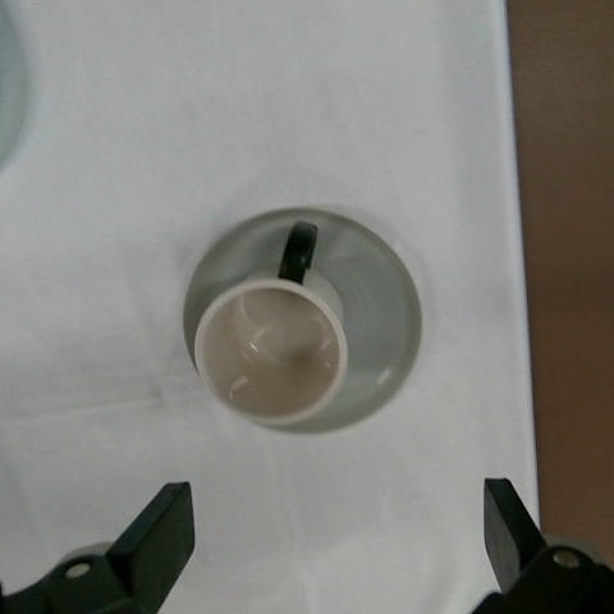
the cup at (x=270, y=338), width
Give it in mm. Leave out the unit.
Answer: 113
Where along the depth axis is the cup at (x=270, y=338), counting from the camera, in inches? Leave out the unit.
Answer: 14.8
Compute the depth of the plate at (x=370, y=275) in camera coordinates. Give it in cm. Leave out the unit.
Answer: 36.8
